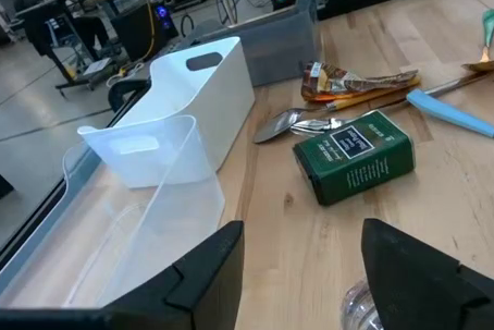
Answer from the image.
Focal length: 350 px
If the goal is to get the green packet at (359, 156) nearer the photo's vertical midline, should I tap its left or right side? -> right
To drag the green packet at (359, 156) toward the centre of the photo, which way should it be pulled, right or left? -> left
